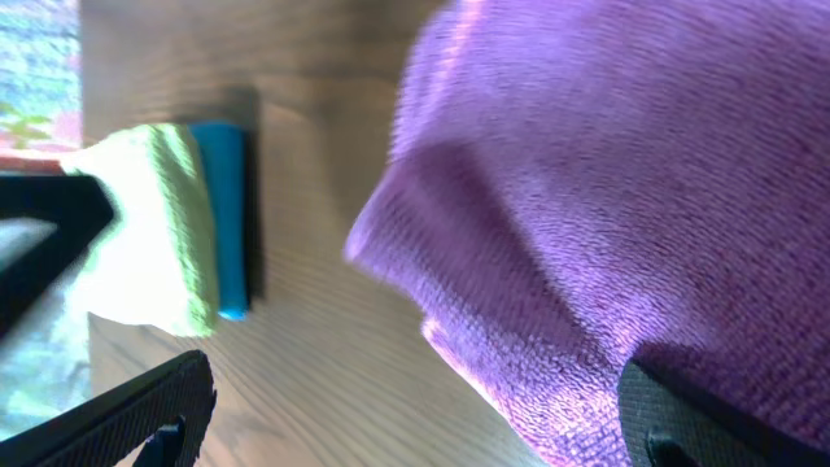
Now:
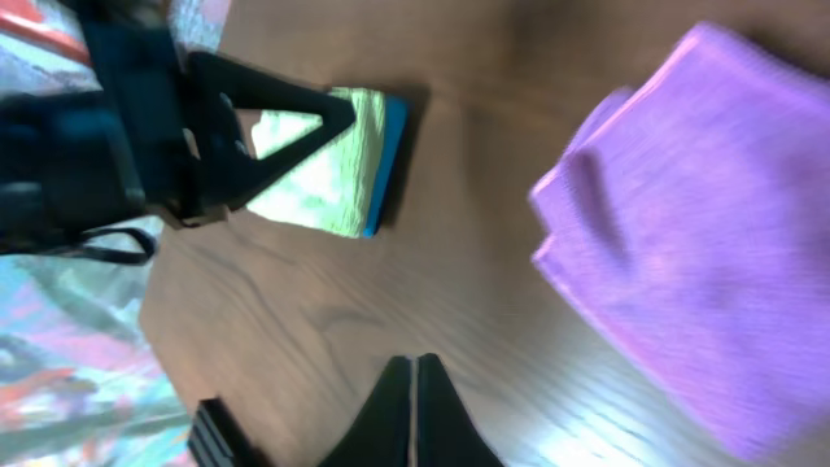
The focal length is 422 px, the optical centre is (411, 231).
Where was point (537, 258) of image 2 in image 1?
[428, 335]
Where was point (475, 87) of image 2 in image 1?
[302, 70]
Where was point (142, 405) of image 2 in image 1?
out of view
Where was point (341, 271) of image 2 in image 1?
[231, 364]
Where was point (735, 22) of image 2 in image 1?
out of view
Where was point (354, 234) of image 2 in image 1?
[201, 330]
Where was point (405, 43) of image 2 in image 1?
[221, 37]
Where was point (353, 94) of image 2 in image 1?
[137, 132]
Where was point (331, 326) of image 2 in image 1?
[238, 439]
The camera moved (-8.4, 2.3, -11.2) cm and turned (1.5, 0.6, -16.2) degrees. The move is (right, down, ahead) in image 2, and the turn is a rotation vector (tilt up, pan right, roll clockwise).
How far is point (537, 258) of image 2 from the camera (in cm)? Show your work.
Match in image 1: (428, 335)
Lens distortion: small
Corrected for the turn = (428, 335) rotated by (-1.5, -0.6, 16.2) degrees = (392, 347)
Disparity in x = 392 − 537 = -145 px
Pixels from centre = 392 − 411 = -19 px
Depth = (focal length × move right − pixels from centre × move ahead) / disparity = (422 × (-8.4) − (-19) × (-11.2)) / (-145) = (-3544.8 − 212.8) / (-145) = -3757.6 / (-145) = 25.9 cm
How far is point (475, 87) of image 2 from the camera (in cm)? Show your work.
Match in image 1: (302, 70)
Lens distortion: small
Corrected for the turn = (302, 70) rotated by (-1.5, -0.6, 16.2) degrees = (346, 58)
Disparity in x = 346 − 475 = -129 px
Pixels from centre = 346 − 411 = -65 px
Depth = (focal length × move right − pixels from centre × move ahead) / disparity = (422 × (-8.4) − (-65) × (-11.2)) / (-129) = (-3544.8 − 728) / (-129) = -4272.8 / (-129) = 33.1 cm
